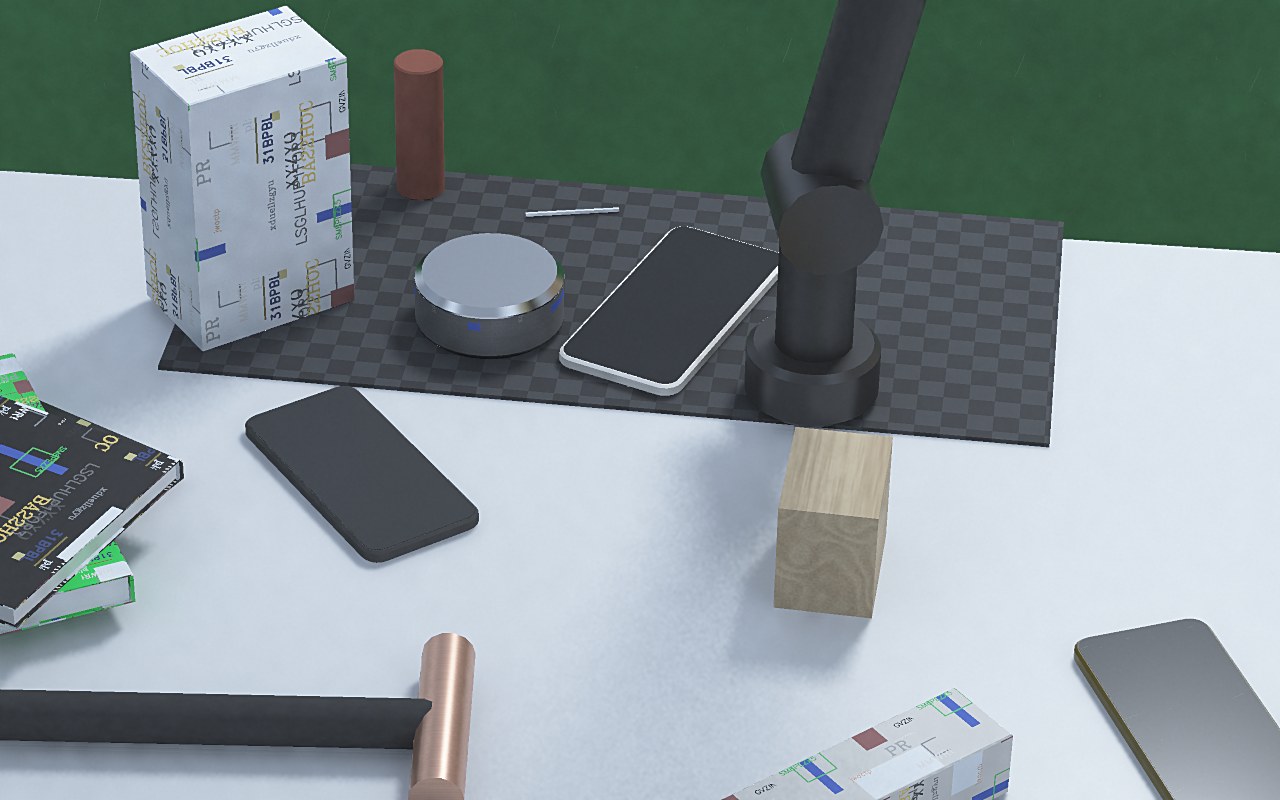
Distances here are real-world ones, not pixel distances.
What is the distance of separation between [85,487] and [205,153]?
0.213 metres

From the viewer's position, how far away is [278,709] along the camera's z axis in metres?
1.838

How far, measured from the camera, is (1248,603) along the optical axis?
195.9 cm

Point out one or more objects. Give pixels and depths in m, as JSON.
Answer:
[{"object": "phone", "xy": [361, 474], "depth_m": 2.024}]

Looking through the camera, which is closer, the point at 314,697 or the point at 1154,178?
the point at 314,697

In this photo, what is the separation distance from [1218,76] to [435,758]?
991 millimetres

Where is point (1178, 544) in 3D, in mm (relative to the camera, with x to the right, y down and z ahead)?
(286, 77, 1999)

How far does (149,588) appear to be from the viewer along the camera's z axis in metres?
1.953

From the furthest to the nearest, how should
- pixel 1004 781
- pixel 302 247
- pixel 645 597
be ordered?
pixel 302 247 > pixel 645 597 > pixel 1004 781

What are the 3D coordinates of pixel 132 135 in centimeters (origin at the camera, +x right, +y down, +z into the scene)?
(-36.1, -18.8, 268.0)

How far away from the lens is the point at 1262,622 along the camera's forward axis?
1946 mm

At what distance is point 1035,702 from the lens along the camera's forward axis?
189.0 cm

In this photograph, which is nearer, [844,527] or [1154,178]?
[844,527]

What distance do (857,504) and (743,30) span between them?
738mm

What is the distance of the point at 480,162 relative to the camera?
2666 mm

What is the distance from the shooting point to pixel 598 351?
2118 millimetres

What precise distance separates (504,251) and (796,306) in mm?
196

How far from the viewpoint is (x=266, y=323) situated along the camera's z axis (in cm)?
214.1
